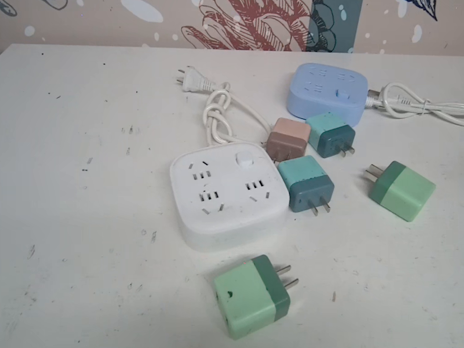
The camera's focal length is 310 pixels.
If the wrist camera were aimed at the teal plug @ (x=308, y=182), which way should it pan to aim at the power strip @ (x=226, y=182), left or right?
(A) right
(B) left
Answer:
(B) left
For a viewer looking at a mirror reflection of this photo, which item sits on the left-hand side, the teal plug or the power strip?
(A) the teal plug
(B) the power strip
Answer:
(A) the teal plug
